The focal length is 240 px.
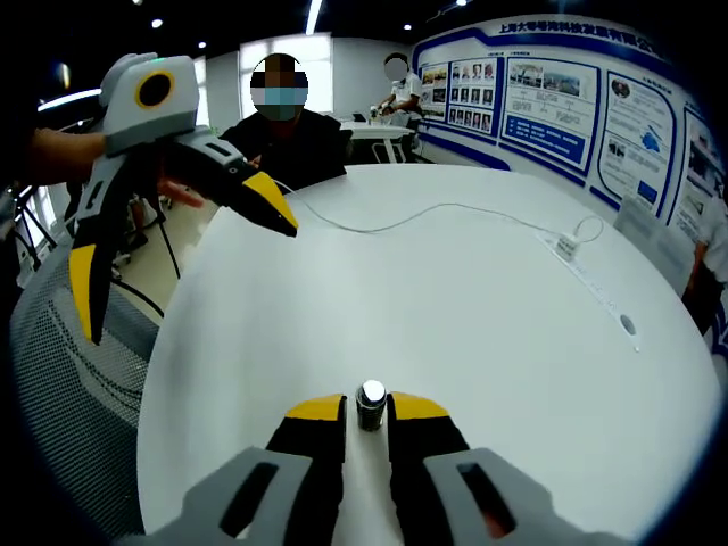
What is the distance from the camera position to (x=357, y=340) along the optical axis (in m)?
0.198

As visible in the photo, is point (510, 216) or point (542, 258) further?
point (510, 216)

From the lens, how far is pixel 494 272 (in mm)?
270

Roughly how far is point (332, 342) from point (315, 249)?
144 mm

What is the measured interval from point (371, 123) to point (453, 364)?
9.196ft

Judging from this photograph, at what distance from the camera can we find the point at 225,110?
9.613 feet

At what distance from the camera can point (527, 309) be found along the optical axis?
222 millimetres

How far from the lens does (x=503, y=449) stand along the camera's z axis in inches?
4.69

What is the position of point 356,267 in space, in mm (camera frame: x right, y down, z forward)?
(-13, -15, 273)

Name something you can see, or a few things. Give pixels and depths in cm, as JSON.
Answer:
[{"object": "pin", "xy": [372, 398], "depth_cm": 10.3}]

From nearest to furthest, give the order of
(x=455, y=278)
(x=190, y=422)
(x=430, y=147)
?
(x=190, y=422) < (x=455, y=278) < (x=430, y=147)

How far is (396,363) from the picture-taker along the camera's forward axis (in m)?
0.181

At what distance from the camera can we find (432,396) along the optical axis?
159 millimetres

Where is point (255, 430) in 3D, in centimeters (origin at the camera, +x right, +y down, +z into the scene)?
(-7.9, 10.5, 13.2)

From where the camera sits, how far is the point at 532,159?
1738 mm

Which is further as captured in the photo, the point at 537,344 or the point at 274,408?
the point at 537,344

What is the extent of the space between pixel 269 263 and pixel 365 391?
22.4cm

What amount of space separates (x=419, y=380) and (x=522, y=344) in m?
0.111
